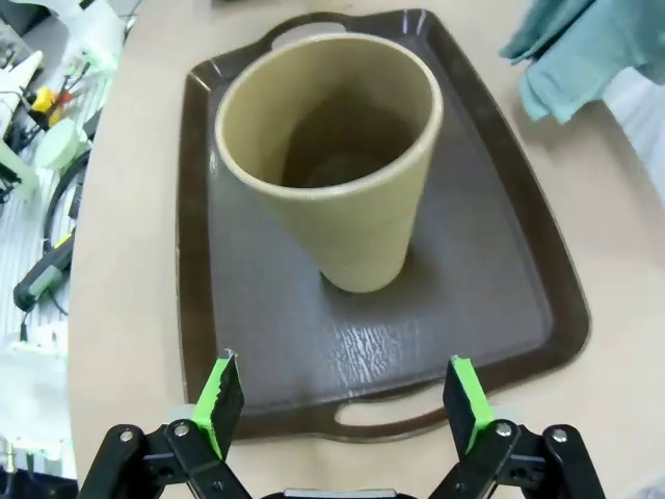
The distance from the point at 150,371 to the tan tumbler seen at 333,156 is 226 mm.
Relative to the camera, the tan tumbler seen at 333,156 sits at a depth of 235 mm.
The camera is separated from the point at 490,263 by 263 mm.
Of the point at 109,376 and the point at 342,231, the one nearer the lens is the point at 342,231.
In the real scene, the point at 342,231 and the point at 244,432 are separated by 167 mm, point to point.
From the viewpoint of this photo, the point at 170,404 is 266 mm away.
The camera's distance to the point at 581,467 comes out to 71 mm.
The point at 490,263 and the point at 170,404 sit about 271 mm from each other.
